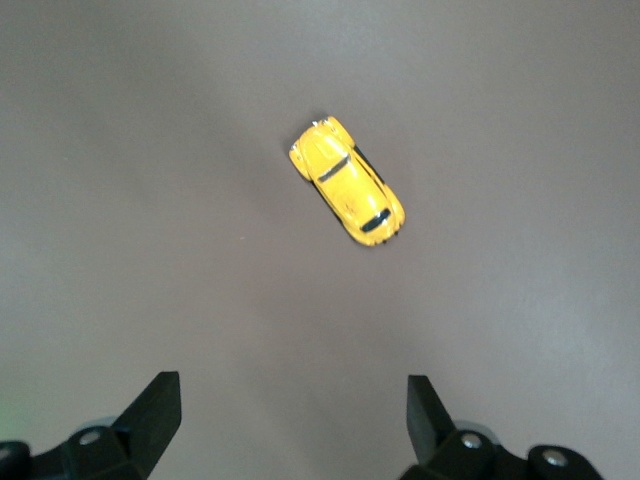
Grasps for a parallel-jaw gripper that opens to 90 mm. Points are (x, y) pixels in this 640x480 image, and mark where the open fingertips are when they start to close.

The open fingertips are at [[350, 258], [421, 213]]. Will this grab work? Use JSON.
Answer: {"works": false, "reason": "slips"}

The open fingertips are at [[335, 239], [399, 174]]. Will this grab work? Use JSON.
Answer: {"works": true}

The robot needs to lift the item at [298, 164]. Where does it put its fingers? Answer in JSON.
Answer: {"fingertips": [[317, 209], [380, 157]]}

